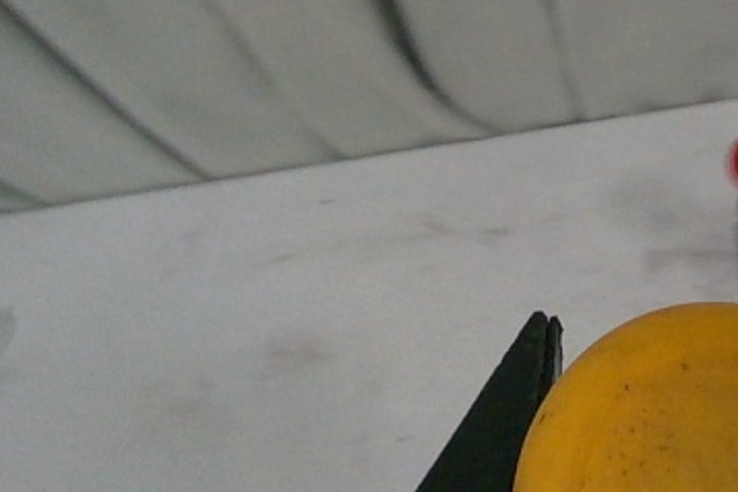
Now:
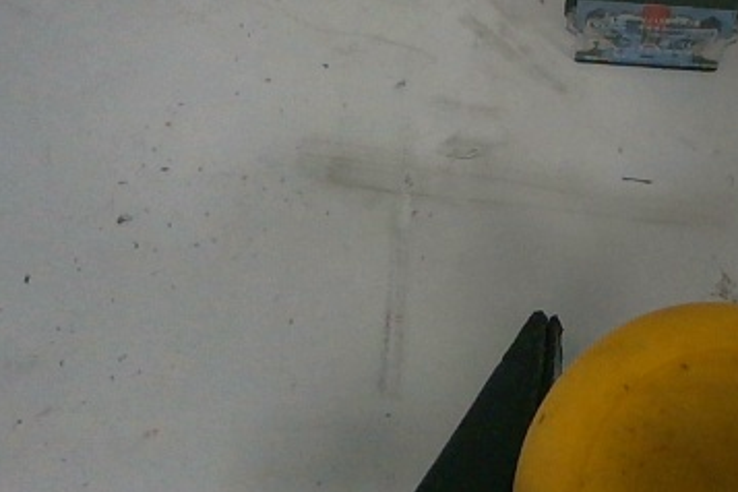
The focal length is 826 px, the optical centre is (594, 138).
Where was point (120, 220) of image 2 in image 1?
hidden
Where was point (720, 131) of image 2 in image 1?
out of view
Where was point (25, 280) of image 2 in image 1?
hidden
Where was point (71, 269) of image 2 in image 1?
hidden
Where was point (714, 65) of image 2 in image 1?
out of view
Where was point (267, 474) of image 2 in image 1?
out of view
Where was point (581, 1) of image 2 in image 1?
out of view
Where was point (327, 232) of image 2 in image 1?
hidden
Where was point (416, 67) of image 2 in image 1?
hidden
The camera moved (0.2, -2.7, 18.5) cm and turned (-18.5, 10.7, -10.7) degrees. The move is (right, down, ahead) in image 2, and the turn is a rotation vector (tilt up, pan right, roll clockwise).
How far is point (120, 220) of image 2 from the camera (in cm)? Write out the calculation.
Same point in image 1: hidden, so can't triangulate
Depth by eye ~ 16.1 cm
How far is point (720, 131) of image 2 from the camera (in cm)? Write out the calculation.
Same point in image 1: out of view, so can't triangulate
Depth by eye ~ 17.6 cm
